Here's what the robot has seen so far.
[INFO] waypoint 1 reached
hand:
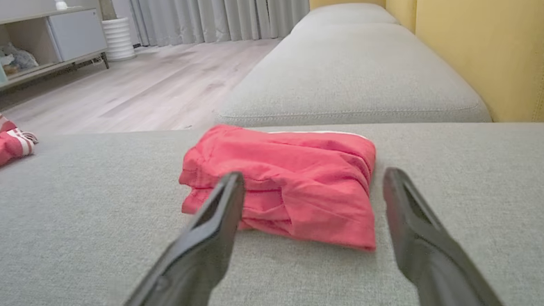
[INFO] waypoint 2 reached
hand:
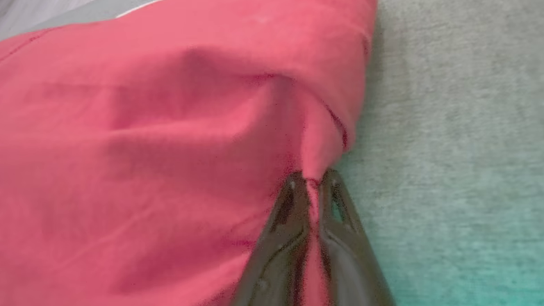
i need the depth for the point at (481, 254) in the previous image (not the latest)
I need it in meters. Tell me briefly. 0.227 m from the camera.
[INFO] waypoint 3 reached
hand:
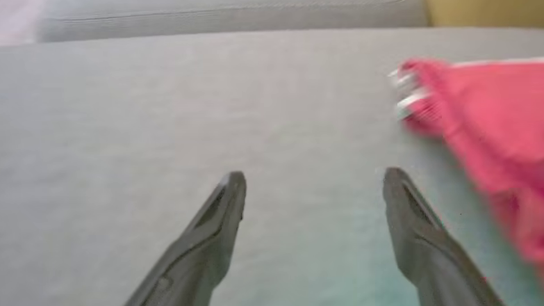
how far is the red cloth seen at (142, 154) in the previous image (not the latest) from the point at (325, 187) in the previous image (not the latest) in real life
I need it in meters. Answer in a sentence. It comes to 0.049 m.
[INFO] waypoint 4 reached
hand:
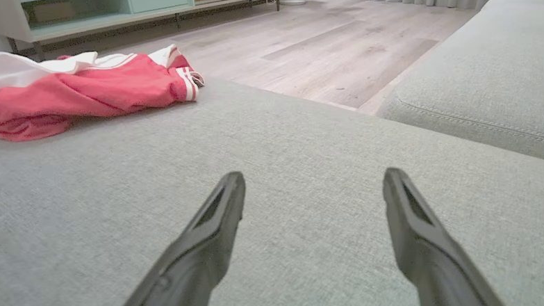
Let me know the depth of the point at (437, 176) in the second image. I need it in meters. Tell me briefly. Around 0.095 m.
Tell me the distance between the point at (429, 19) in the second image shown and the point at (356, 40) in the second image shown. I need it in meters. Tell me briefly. About 0.046 m apart.
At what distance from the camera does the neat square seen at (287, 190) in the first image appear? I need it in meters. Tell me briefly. About 0.243 m from the camera.
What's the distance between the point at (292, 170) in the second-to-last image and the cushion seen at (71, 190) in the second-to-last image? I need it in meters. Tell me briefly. About 0.109 m.
